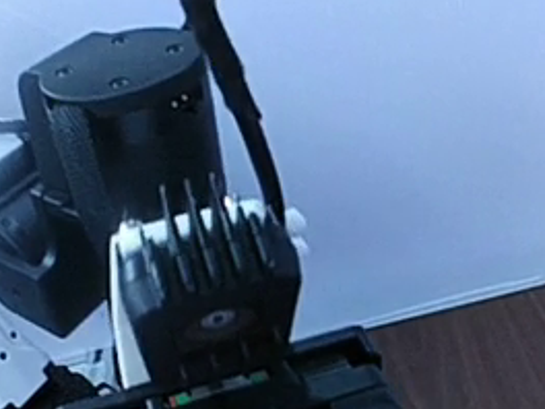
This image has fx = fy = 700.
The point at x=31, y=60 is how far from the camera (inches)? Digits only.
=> 23.6
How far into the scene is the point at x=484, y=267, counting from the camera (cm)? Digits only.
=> 72.0
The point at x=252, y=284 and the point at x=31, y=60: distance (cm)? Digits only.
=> 52.7
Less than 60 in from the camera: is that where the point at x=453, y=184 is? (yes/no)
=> Yes
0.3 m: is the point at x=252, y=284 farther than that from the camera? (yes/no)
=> No
